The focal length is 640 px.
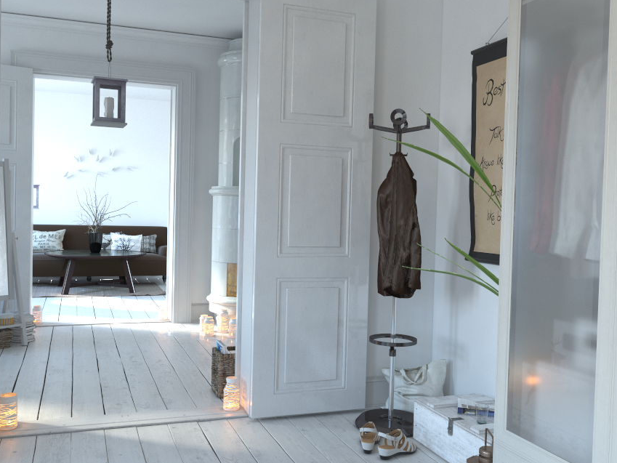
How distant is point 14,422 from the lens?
3202 millimetres

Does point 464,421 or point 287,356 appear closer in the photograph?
point 464,421

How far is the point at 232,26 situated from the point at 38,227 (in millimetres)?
5075

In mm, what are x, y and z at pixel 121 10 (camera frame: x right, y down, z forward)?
(-1611, -1898, 5527)

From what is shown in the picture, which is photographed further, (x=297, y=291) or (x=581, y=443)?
(x=581, y=443)

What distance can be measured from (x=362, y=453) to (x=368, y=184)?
1427 mm

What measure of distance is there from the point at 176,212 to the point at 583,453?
4.11 meters

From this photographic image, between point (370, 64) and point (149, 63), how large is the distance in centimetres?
323

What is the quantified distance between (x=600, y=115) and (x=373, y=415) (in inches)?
100.0

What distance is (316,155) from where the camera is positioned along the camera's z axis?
11.5ft

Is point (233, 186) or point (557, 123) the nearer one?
point (557, 123)

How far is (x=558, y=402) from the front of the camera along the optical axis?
399 cm

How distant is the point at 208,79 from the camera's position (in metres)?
6.40

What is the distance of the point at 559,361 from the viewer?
14.0ft

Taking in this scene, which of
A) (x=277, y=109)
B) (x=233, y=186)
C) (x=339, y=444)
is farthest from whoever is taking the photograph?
(x=233, y=186)

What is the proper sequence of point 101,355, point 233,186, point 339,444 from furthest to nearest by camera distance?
point 233,186, point 101,355, point 339,444

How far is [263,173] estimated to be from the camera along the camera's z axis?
3402mm

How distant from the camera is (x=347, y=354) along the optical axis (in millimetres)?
3609

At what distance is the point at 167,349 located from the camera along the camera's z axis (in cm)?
514

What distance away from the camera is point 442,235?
380cm

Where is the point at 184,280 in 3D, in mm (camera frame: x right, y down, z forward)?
(-1217, 479, 6344)

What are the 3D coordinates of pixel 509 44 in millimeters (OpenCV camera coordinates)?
(643, -597, 2059)

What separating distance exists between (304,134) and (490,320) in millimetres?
1385
